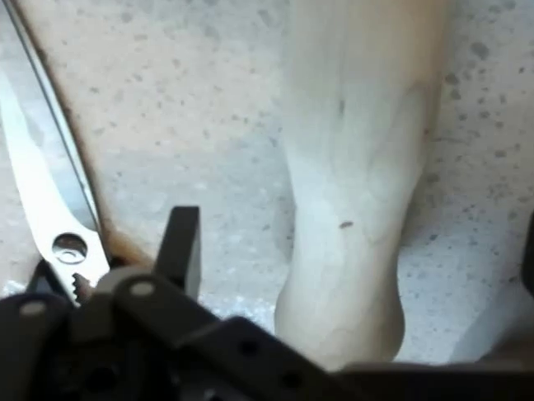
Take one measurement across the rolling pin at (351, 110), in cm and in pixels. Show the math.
Physical size ~ 3.4 cm
Endpoints: (284, 105), (434, 117)
Size in the image = sqrt((434 - 284)**2 + (117 - 105)**2) = 150 px
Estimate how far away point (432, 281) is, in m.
0.23
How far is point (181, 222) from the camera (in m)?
0.14
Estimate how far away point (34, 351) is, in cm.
9.6
